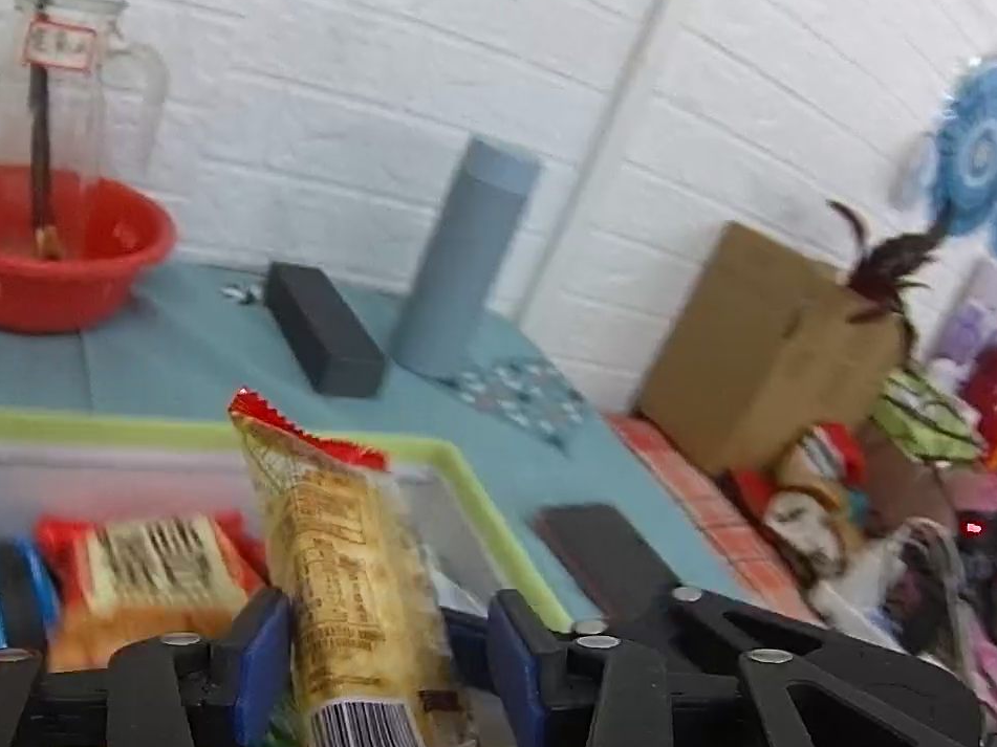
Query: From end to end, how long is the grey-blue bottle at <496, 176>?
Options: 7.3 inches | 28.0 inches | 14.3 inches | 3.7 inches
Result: 7.3 inches
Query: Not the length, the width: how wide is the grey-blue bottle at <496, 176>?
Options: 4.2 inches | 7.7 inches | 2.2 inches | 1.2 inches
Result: 2.2 inches
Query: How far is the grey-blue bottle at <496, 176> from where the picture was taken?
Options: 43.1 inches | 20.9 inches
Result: 20.9 inches
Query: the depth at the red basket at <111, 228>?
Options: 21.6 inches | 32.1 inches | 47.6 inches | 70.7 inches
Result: 21.6 inches
